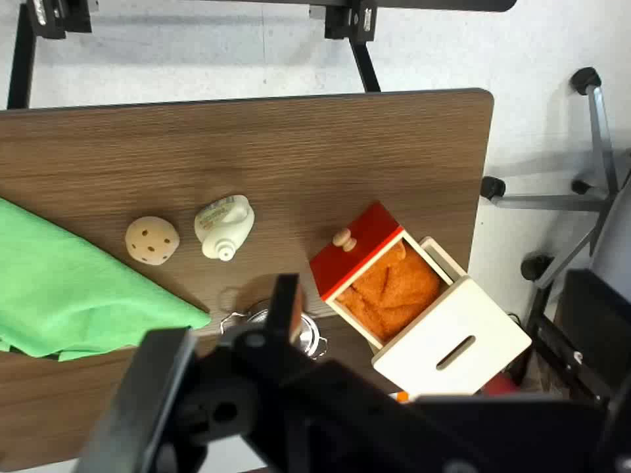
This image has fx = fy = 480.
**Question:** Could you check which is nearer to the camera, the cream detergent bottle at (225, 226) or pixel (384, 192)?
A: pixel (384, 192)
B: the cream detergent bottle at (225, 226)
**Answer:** B

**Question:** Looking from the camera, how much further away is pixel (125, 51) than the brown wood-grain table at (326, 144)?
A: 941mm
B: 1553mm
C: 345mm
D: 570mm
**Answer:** D

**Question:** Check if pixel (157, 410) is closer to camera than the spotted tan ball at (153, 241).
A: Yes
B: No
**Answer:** A

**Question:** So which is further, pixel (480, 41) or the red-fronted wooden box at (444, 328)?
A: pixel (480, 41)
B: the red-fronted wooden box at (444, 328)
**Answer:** A

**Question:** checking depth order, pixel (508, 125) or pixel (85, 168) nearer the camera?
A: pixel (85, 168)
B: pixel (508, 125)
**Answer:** A

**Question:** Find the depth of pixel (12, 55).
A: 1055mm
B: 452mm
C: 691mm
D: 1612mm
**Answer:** A

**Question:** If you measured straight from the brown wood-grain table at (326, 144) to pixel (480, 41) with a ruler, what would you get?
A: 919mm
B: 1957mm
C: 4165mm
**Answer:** A

